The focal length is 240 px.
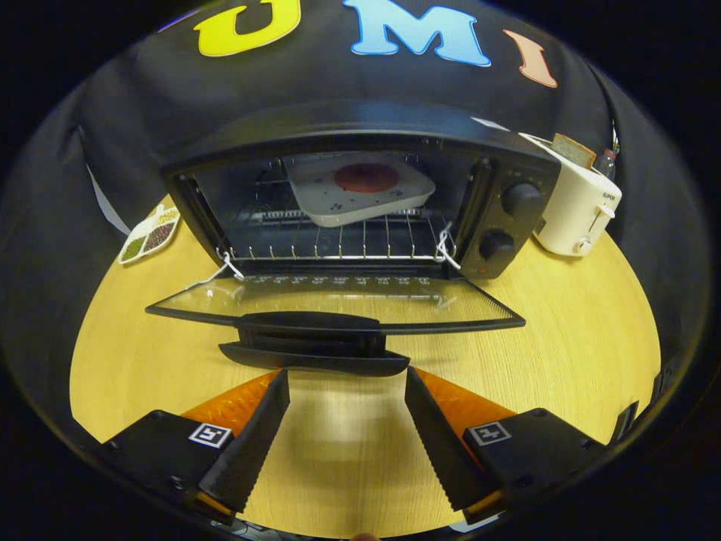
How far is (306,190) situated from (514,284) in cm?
27.8

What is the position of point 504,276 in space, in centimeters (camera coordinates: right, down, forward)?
(17.4, 0.7, 25.5)

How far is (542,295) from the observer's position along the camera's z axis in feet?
0.76

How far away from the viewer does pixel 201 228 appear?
17.3 cm

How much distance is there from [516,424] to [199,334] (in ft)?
0.92

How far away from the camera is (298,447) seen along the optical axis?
0.458 feet

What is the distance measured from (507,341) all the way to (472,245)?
0.12 meters

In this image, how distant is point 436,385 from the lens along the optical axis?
117 mm

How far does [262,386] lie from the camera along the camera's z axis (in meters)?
0.12

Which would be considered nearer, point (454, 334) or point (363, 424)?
point (363, 424)

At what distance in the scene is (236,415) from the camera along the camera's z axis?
79 mm

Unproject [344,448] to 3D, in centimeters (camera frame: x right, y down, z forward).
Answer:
(-1.1, 16.3, 14.0)

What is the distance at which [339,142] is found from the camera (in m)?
0.11

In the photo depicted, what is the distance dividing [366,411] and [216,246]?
214mm

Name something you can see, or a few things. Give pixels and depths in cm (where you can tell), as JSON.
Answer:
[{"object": "white toaster", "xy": [577, 207]}, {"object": "bread slice", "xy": [574, 151]}, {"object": "black toaster oven", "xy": [360, 143], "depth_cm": 11.3}, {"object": "wooden table", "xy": [562, 330]}, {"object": "white square plate", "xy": [360, 197], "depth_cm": 24.8}, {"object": "wire rack", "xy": [337, 240]}]

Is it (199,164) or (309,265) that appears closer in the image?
(199,164)

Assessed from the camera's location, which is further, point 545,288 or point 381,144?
point 545,288

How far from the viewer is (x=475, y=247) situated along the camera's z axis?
7.48 inches
